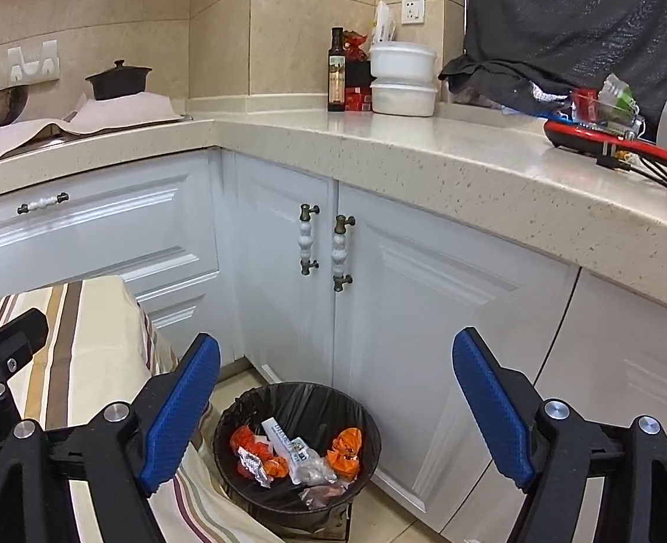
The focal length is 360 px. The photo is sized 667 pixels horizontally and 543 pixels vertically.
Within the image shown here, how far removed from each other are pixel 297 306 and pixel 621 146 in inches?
26.02

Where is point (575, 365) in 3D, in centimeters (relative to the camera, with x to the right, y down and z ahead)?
(24.9, 10.2, 30.3)

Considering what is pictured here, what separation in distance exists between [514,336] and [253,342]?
75.1 centimetres

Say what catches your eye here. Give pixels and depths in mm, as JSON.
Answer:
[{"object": "black-lined bin", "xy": [237, 414], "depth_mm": 598}]

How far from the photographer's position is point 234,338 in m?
1.021

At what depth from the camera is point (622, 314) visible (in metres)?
0.250

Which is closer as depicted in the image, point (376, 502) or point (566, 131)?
point (566, 131)

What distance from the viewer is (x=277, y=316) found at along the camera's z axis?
2.594 ft

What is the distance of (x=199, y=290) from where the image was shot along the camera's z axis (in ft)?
2.900

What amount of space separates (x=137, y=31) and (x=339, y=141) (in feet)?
3.531

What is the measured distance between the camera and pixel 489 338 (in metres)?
0.383

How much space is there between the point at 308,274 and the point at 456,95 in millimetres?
668

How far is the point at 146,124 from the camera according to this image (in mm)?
638

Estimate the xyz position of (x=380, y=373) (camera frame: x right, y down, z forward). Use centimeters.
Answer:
(7.6, 16.5, 56.3)

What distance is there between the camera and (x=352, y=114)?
0.783 metres

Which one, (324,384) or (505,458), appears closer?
(505,458)

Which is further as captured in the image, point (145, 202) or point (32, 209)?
point (145, 202)

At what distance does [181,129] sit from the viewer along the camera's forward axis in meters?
0.668
